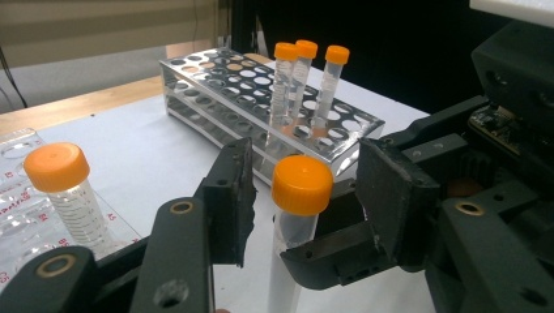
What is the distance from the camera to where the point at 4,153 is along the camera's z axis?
0.187 metres

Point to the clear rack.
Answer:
(252, 101)

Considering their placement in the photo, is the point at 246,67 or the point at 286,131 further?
the point at 246,67

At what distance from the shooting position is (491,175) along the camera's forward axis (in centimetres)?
12.0

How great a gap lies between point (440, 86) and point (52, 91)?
6.836ft

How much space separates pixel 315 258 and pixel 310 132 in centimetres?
15.5

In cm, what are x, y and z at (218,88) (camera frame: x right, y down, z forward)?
(-6.0, -7.1, 29.2)

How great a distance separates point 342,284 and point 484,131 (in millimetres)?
91

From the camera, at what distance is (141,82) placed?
0.479 metres

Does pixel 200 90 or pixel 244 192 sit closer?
pixel 244 192

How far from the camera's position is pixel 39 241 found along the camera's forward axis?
14.2cm

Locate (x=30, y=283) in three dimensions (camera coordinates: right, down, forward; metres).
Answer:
(-0.042, 0.022, 0.048)

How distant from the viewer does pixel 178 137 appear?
34.0 cm

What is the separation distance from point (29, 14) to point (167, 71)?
49.36 inches

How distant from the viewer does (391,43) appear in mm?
1023

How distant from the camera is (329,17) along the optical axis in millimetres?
1162

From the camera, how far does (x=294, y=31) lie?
4.375 feet
